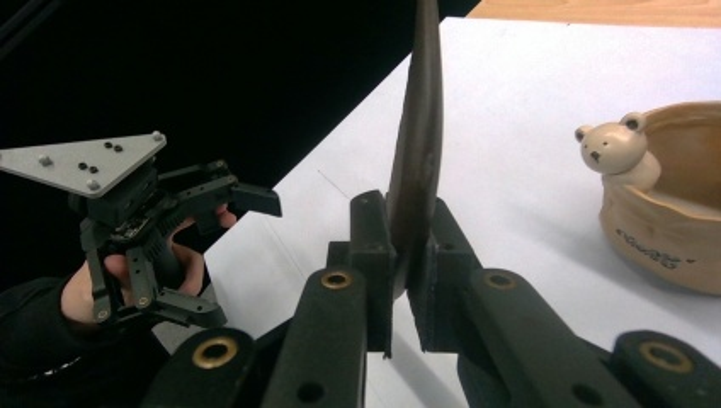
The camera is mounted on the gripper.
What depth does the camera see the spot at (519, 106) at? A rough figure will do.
It's 36 centimetres away.

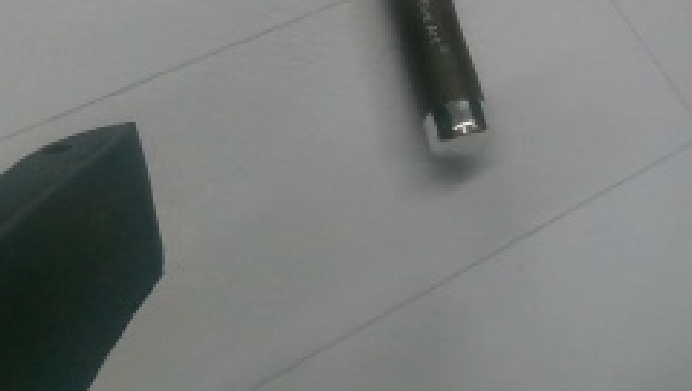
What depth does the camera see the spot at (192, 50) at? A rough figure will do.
It's 20 centimetres away.

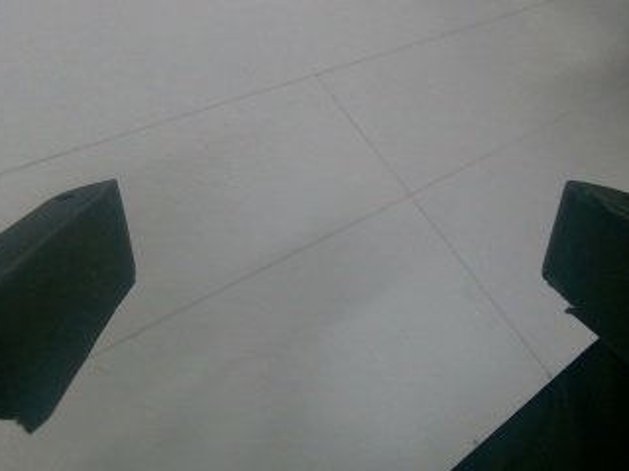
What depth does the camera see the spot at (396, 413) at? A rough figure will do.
It's 17 centimetres away.

